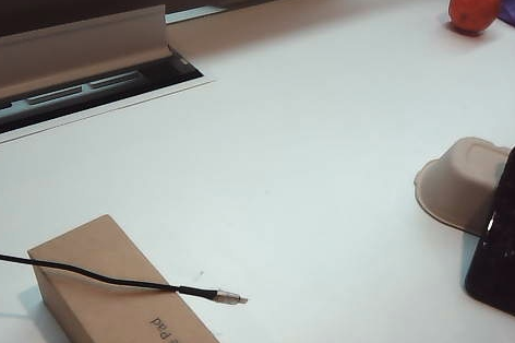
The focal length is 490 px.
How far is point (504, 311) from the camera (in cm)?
44.2
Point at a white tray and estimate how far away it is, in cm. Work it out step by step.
Position in the image: (462, 182)
Edges: (443, 223), (471, 136)
Size in the image = √((471 − 443)² + (223 − 136)²) = 91 px
Real size ≈ 10.0 cm
Depth = focal length × real size / size in the image = 490 × 10.0 / 91 = 53.8 cm
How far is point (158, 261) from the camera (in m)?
0.444
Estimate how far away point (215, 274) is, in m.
0.441
